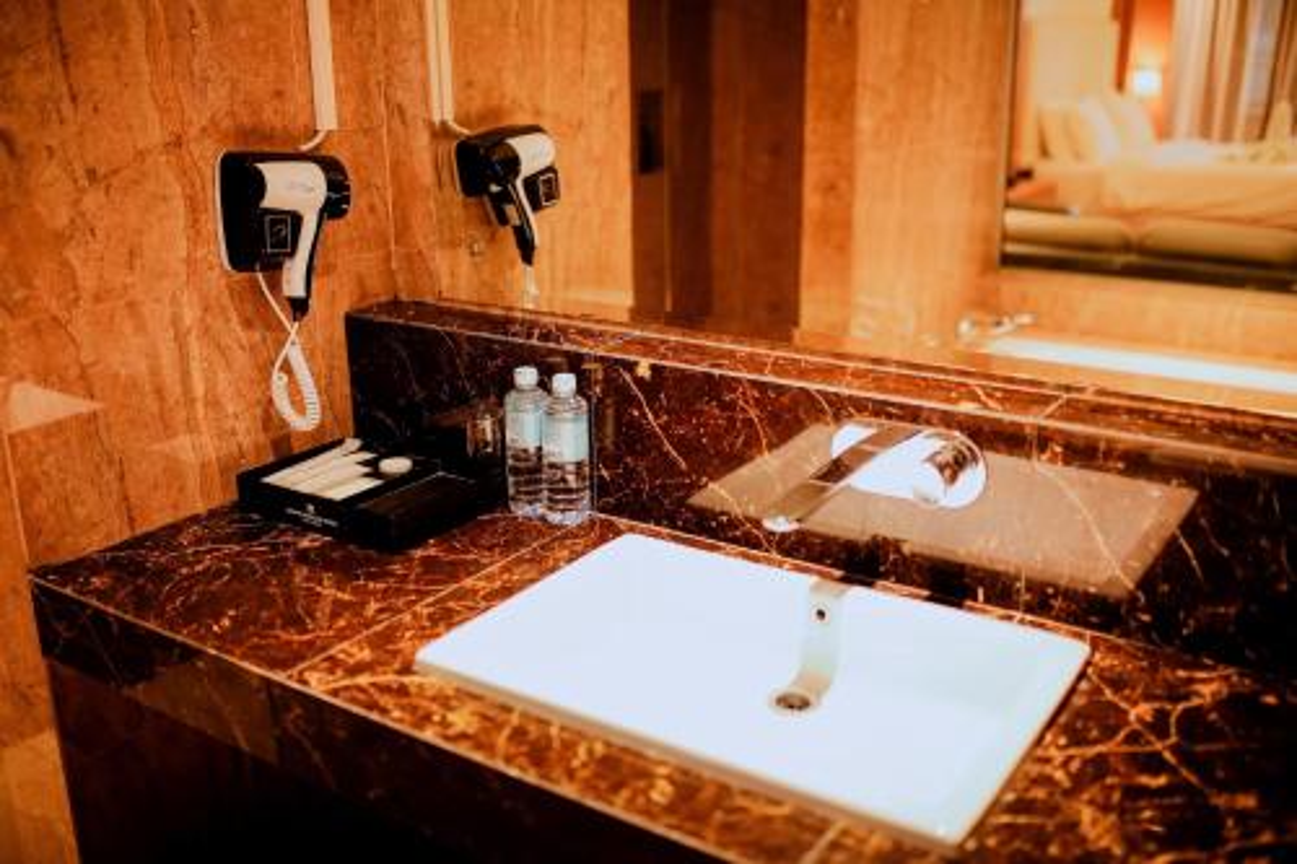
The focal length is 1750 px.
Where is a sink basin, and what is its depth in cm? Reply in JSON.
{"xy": [774, 681], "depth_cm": 181.6}
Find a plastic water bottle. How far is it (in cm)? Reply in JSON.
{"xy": [566, 452], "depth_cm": 204.1}
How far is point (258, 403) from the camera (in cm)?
212.0
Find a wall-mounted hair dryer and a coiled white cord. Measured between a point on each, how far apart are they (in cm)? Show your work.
Wall-mounted hair dryer: pixel (281, 240), depth ≈ 202.4 cm
Coiled white cord: pixel (297, 369), depth ≈ 210.9 cm
Gap across the image ≈ 14.7 cm
Depth gap = 210.9 - 202.4 = 8.5 cm
Total distance = √(gap across the image² + depth gap²) = √(14.7² + 8.5²) = 17.0 cm
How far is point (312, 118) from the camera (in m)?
2.122
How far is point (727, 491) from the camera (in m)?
1.970
